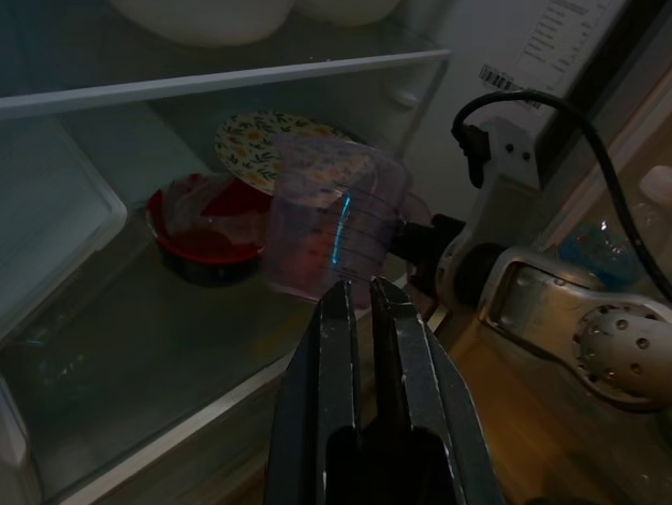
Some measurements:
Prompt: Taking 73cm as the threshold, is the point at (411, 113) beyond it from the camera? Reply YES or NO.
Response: NO

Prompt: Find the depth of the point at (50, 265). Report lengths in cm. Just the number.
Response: 30.1

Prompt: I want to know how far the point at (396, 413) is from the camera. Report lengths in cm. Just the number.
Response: 7.1

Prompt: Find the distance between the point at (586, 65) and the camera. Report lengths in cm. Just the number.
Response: 35.0

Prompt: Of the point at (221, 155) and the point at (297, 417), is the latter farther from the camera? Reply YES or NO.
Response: NO

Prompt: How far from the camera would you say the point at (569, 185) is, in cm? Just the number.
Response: 38.0

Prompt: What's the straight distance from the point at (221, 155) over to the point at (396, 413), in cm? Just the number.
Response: 40.5

